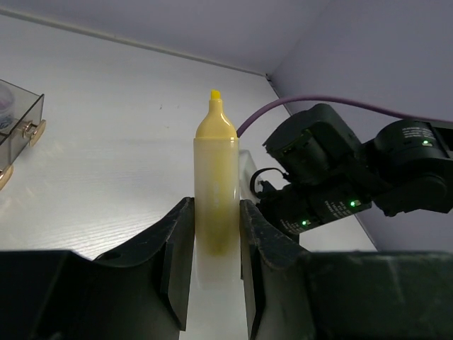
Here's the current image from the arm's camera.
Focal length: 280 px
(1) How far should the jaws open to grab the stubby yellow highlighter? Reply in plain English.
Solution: Measured across, the stubby yellow highlighter comes to 2.2 cm.
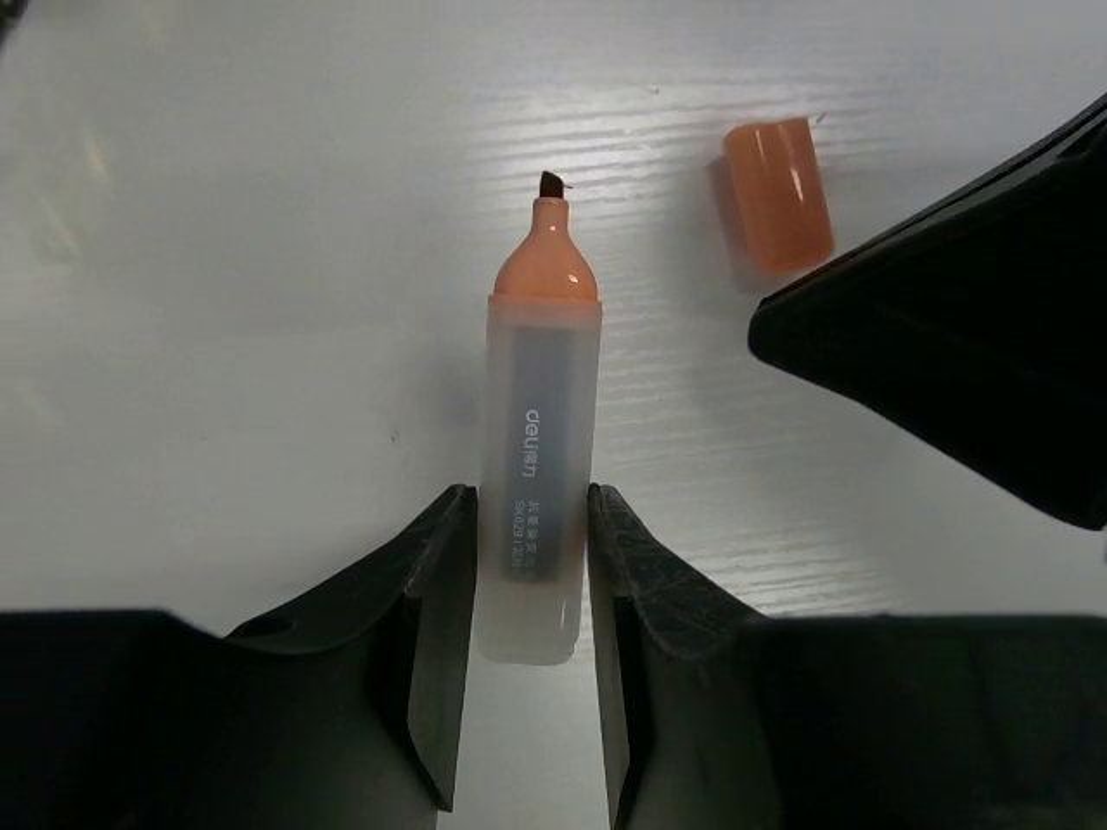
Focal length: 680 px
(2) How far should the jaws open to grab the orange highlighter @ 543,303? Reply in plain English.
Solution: Measured across, the orange highlighter @ 543,303 comes to 2.2 cm.
